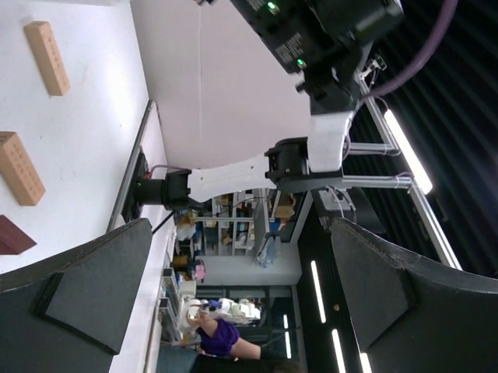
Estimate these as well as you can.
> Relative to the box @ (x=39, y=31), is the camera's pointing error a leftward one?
No.
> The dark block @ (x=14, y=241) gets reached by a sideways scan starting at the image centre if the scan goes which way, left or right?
Left.
